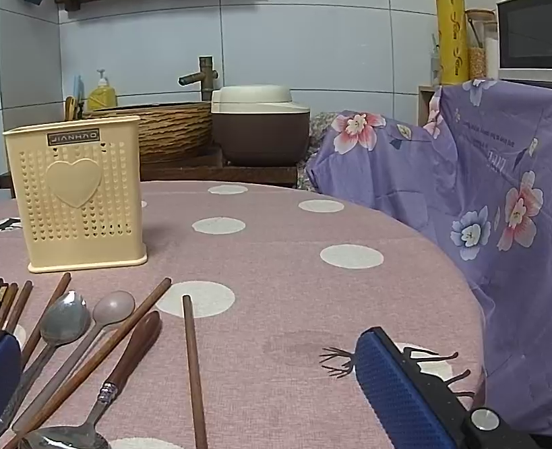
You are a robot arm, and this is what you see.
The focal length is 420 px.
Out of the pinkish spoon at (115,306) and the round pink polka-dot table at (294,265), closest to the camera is the pinkish spoon.
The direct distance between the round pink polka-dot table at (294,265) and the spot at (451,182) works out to 719 millimeters.
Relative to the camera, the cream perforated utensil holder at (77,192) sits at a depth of 378 millimeters.
